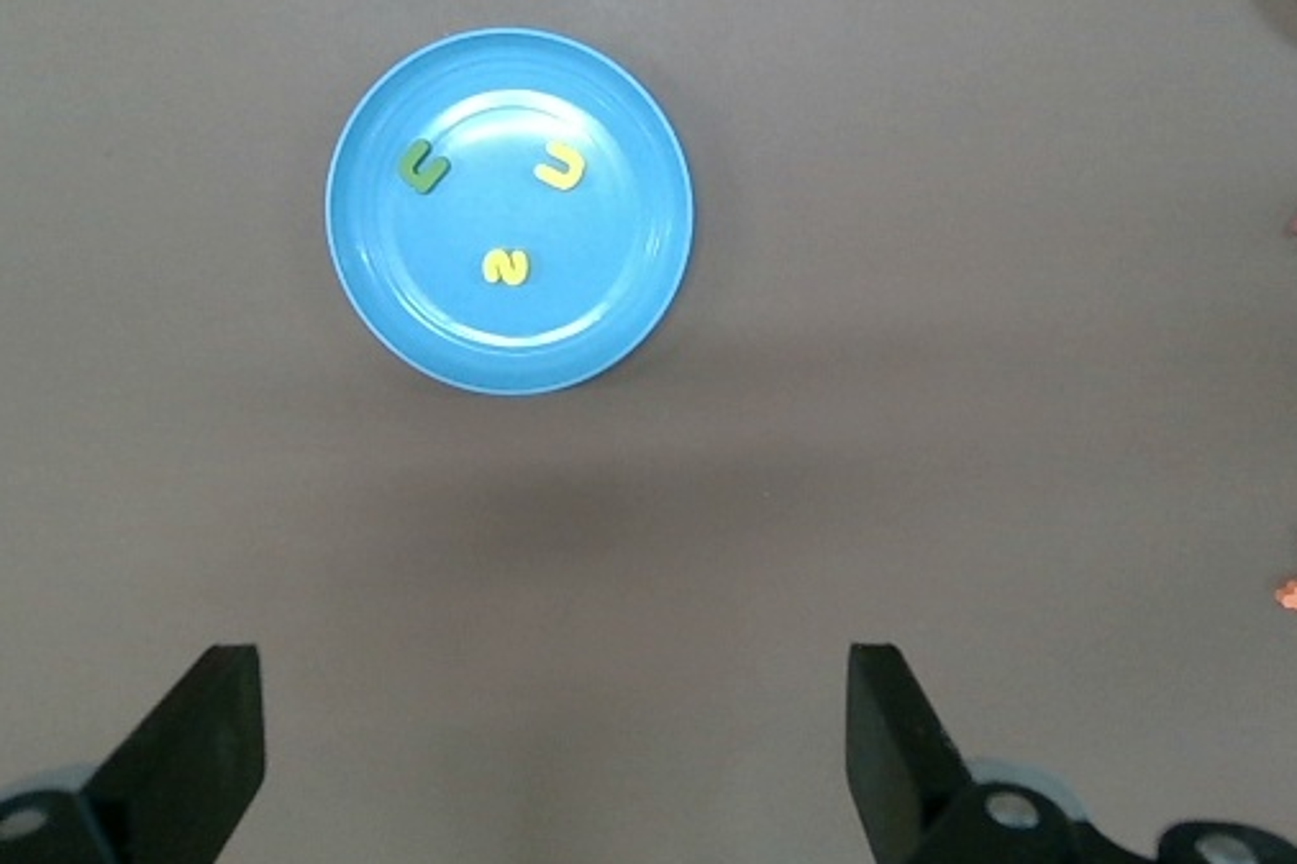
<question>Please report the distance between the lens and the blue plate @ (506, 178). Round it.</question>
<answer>55 cm</answer>
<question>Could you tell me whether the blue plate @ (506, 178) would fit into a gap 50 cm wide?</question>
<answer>yes</answer>
